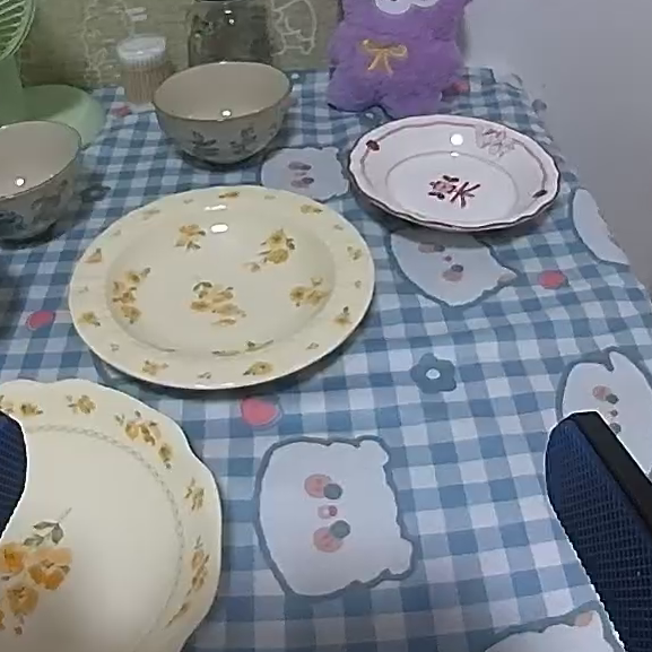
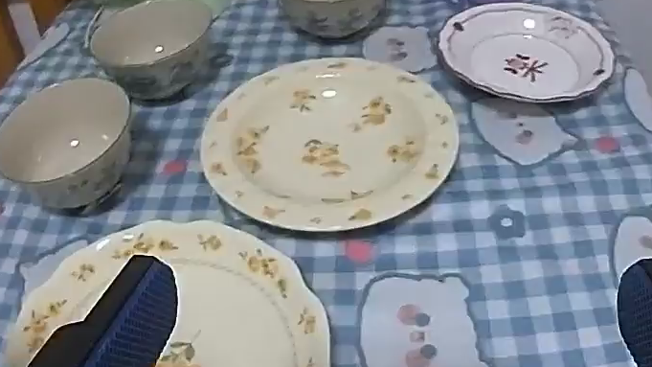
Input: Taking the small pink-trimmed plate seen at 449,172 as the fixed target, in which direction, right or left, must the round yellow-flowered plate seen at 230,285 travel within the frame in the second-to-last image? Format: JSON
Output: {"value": "right"}
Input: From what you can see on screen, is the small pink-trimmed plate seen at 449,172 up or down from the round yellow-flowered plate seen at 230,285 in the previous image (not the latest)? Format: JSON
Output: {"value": "up"}
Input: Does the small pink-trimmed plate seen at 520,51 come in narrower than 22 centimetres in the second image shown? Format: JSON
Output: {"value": true}
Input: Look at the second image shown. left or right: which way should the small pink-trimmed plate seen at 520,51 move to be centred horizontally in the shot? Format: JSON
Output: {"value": "left"}
